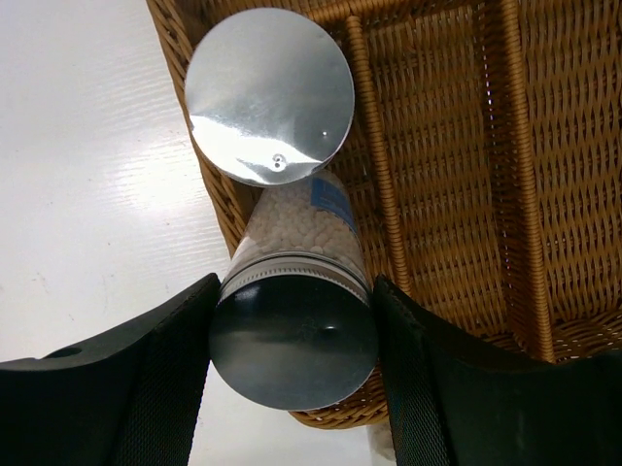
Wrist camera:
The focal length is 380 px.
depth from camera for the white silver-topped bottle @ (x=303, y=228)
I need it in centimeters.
about 14.8 cm
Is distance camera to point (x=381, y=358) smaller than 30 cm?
yes
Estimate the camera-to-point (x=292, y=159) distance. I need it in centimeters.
about 13.2 cm
